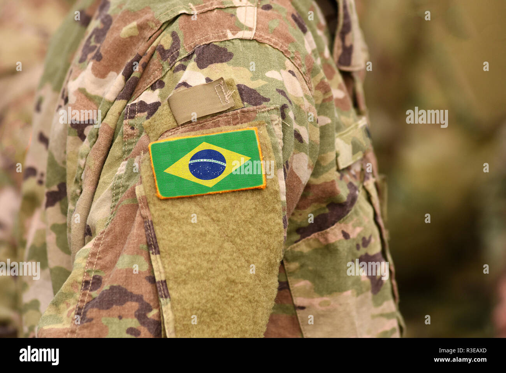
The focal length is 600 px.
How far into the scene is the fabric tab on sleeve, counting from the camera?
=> about 0.450m
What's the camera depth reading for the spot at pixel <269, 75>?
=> about 0.472m
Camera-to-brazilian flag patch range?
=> about 0.443m
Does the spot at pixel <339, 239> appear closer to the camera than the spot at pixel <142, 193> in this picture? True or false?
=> false
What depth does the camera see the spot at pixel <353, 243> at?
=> about 0.576m
